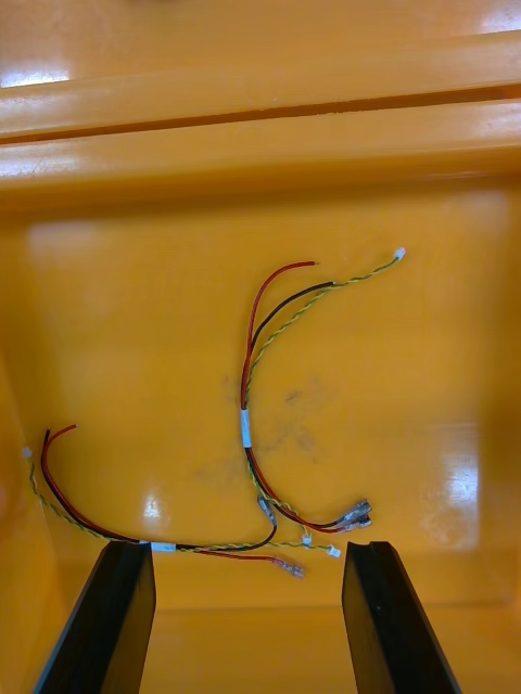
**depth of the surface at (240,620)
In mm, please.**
Its depth is about 283 millimetres.

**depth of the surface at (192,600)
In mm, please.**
Its depth is about 287 millimetres.

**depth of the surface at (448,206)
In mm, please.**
Its depth is about 207 millimetres.

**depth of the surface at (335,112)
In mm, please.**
Its depth is about 140 millimetres.

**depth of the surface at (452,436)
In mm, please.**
Its depth is about 244 millimetres.

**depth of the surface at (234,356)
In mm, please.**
Its depth is about 234 millimetres.

